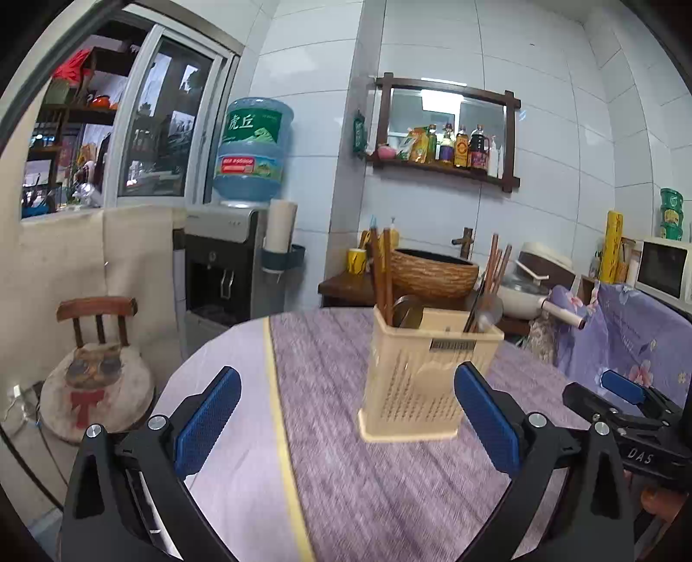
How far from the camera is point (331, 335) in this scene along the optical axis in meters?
0.56

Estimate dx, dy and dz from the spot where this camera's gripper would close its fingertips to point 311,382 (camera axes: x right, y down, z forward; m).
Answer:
(-0.054, 0.107, 0.258)

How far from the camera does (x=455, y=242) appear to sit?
3.554 ft

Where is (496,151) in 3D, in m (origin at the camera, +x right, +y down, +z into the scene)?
(0.708, -0.659, 0.982)

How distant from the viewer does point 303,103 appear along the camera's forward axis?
0.88 metres

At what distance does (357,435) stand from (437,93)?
1.50 meters

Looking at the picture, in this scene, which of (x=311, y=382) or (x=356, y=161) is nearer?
(x=311, y=382)

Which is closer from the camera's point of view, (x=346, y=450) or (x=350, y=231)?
(x=346, y=450)

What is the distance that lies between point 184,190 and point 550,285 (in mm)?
1526

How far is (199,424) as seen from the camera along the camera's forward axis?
2.74 inches

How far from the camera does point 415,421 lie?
11.05 inches

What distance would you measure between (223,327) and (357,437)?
0.73m

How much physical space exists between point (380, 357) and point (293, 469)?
0.15 m

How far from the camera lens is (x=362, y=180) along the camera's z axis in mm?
1244

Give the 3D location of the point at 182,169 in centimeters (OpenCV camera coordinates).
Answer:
(-64.8, -47.9, 82.2)

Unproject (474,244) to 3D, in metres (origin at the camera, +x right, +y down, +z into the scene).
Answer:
(0.629, -0.229, 1.188)

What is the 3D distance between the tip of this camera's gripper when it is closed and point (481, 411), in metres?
0.07

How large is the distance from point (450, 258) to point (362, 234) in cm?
44.2

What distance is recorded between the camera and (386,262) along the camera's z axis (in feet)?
0.89

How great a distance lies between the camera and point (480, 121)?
1.02 metres

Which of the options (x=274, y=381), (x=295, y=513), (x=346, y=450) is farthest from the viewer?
(x=274, y=381)

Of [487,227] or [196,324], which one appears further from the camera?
[487,227]

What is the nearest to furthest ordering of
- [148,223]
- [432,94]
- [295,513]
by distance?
[295,513]
[148,223]
[432,94]

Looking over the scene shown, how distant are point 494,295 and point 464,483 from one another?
232mm

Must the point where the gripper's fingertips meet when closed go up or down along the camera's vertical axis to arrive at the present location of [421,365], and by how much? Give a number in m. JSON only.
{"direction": "down", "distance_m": 0.041}

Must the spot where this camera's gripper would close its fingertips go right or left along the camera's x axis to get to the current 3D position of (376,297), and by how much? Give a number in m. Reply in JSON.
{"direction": "right", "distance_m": 0.032}

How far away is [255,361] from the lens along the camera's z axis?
41.3cm
